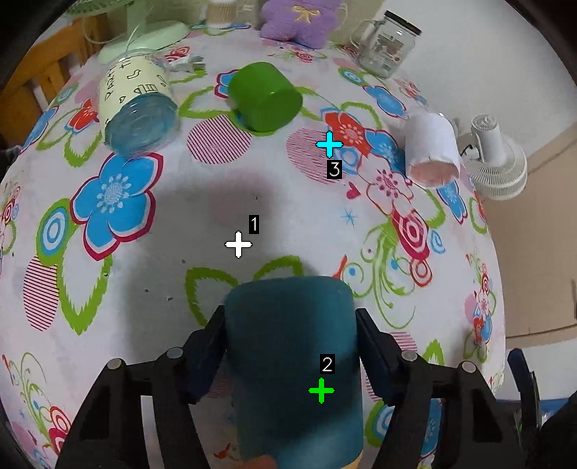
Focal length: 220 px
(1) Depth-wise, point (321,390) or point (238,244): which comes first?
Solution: point (321,390)
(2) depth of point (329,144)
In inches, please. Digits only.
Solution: 7.4
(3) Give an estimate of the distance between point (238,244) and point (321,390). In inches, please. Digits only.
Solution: 3.9
